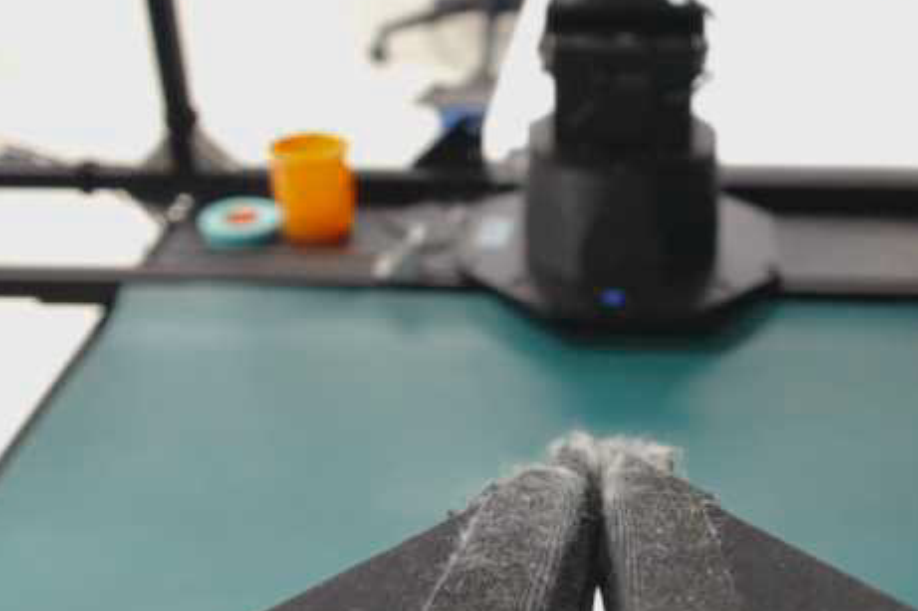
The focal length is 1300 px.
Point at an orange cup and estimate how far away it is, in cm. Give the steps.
Location: (313, 184)
Opposite edges: (273, 189), (353, 189)
Size in the image = 353 - 273 = 80 px
Actual size ~ 5.6 cm
Depth = focal length * actual size / size in the image = 1300 * 5.6 / 80 = 91.0 cm
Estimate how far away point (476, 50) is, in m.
1.394
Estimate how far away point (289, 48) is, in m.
1.369
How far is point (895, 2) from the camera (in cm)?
161.4
